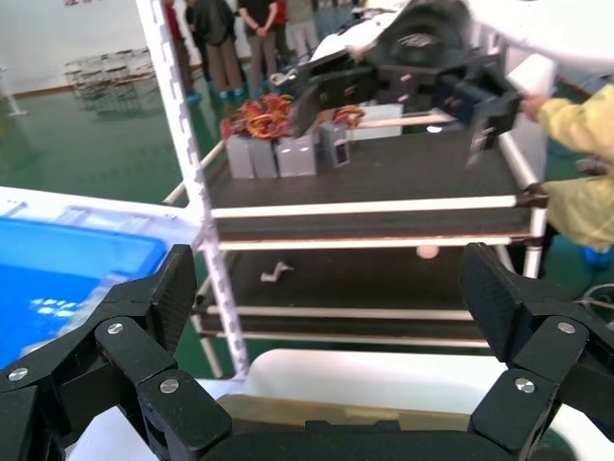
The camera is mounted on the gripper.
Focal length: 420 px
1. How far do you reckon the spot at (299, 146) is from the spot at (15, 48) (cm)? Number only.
566.2
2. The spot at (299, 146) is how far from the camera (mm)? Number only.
1473
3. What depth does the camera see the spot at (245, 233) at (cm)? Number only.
124.2
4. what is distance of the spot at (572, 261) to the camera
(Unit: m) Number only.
2.175
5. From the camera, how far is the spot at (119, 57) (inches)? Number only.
212.4
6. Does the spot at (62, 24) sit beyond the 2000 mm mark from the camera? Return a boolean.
true
